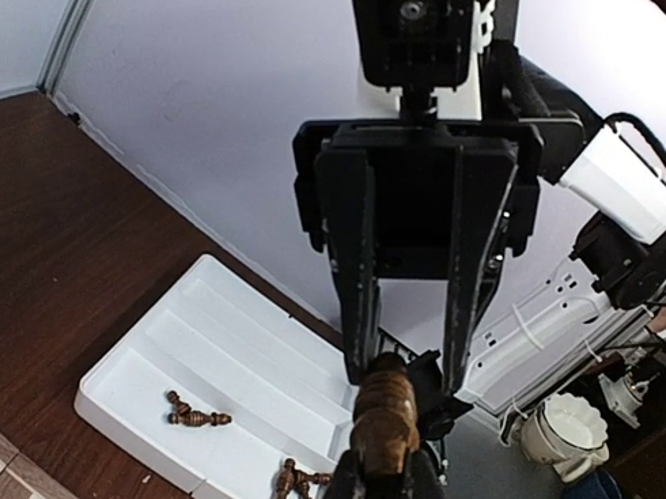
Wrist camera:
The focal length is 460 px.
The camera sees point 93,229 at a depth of 0.53 m.
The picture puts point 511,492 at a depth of 0.62 m.
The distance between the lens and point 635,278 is 0.37 m.
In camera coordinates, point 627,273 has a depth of 0.37 m.
